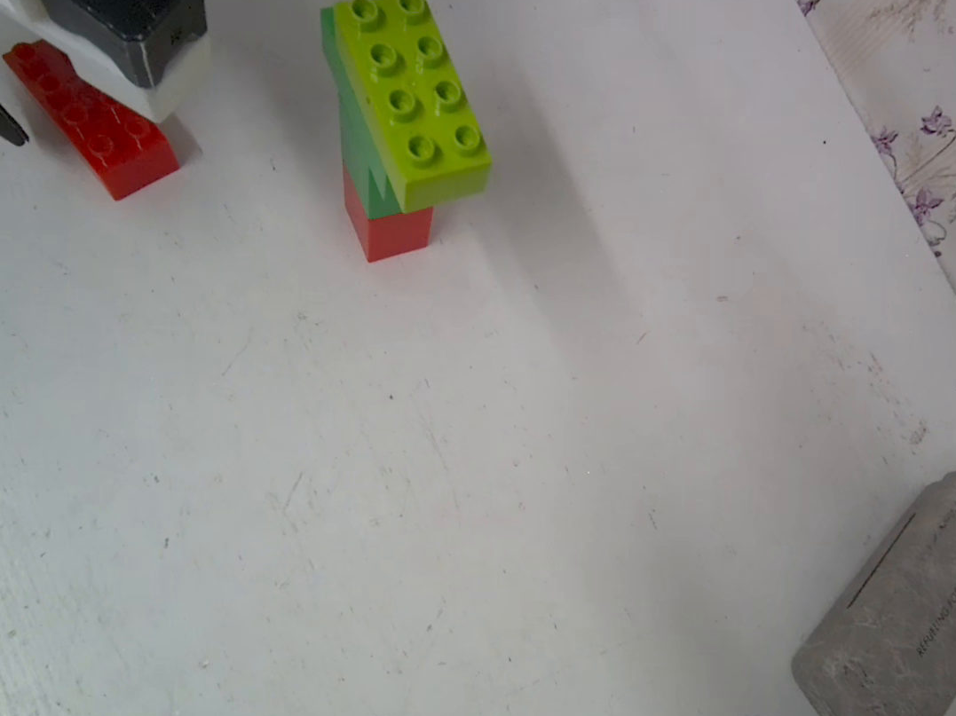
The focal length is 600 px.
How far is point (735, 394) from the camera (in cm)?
35.4
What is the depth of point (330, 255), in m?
0.298
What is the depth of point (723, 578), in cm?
32.5
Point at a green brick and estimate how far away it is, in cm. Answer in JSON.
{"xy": [391, 46], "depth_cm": 20.3}
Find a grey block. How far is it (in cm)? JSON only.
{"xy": [888, 656], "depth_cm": 30.5}
